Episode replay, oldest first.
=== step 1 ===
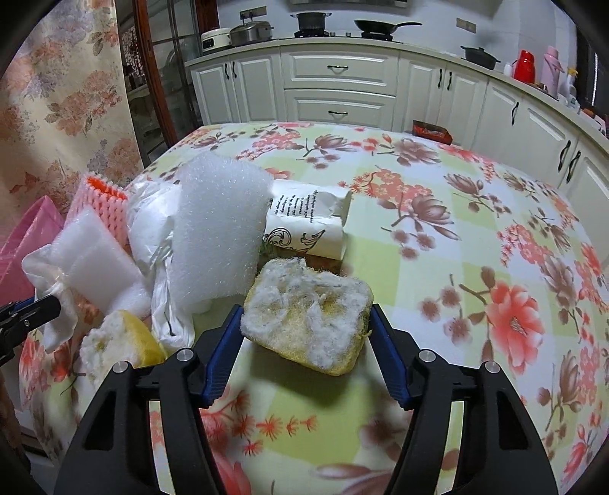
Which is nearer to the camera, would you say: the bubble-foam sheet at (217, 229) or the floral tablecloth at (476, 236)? the bubble-foam sheet
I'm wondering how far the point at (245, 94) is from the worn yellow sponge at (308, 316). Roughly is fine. about 179 centimetres
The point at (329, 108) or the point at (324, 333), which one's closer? the point at (324, 333)
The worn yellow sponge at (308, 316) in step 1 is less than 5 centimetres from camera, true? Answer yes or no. no
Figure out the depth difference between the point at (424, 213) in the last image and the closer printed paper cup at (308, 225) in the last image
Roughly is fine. about 6 centimetres
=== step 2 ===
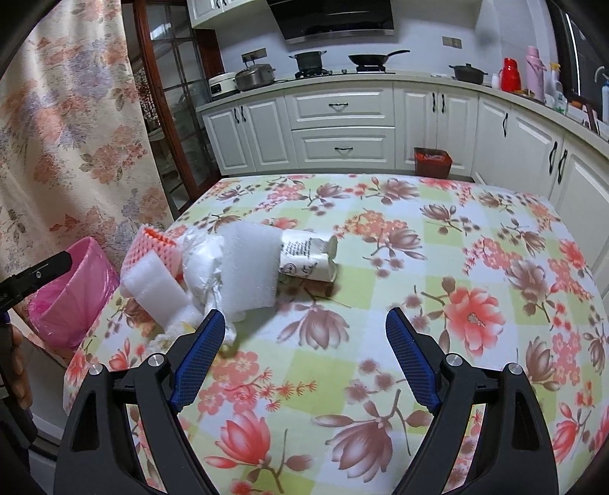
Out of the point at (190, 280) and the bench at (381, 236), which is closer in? the point at (190, 280)
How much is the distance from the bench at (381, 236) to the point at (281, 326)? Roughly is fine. about 17 centimetres
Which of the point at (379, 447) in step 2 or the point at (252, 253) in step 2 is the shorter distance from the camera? the point at (379, 447) in step 2
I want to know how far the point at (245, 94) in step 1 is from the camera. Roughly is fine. about 139 centimetres
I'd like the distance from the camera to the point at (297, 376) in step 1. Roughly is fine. about 13 centimetres
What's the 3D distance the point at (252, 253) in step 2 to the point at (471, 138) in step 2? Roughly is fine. about 169 centimetres
